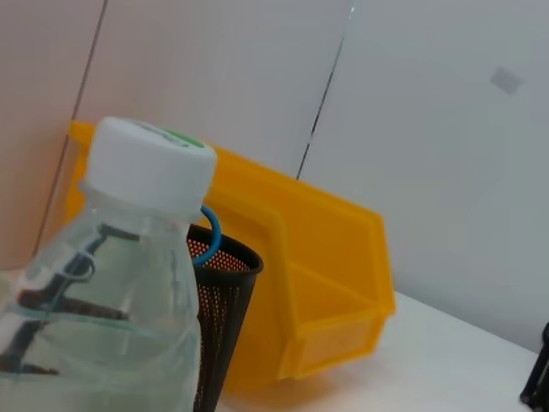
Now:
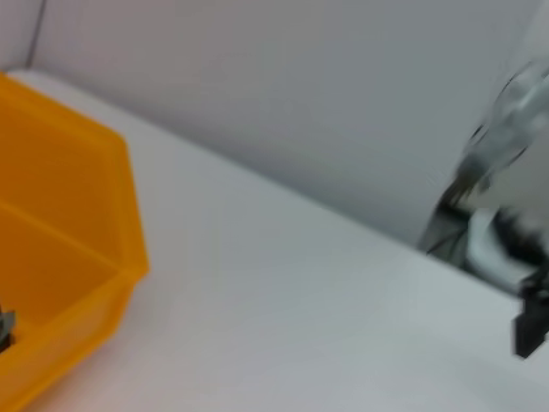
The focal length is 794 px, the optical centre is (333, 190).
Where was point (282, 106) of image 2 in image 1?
[474, 264]
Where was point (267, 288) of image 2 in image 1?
[472, 375]
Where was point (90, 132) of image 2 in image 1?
[361, 213]
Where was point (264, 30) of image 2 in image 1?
[459, 205]
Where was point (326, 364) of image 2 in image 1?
out of view
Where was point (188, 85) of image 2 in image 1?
[398, 251]
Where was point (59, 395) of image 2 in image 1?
[333, 394]
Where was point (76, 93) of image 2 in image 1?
hidden
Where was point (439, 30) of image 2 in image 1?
out of view
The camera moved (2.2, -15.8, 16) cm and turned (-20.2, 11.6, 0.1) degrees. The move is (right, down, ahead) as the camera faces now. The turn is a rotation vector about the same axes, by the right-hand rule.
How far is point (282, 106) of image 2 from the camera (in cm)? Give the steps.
Match in image 1: (474, 264)
Lens distortion: small
Corrected for the turn = (474, 264) rotated by (20.2, -11.6, -0.1) degrees = (312, -21)
Disparity in y = -21 - 106 = -127 px
Pixels from centre = -21 - 190 = -211 px
Depth = (focal length * move down - pixels from centre * move ahead) / disparity = (794 * (-15.8) - (-211) * 16) / (-127) = (-12545.2 - (-3376)) / (-127) = -9169.2 / (-127) = 72.2 cm
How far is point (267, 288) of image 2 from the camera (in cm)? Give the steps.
Match in image 1: (472, 375)
Lens distortion: small
Corrected for the turn = (472, 375) rotated by (20.2, -11.6, -0.1) degrees = (307, 90)
Disparity in y = 90 - 288 = -198 px
Pixels from centre = 90 - 190 = -100 px
Depth = (focal length * move down - pixels from centre * move ahead) / disparity = (794 * (-15.8) - (-100) * 16) / (-198) = (-12545.2 - (-1600)) / (-198) = -10945.2 / (-198) = 55.3 cm
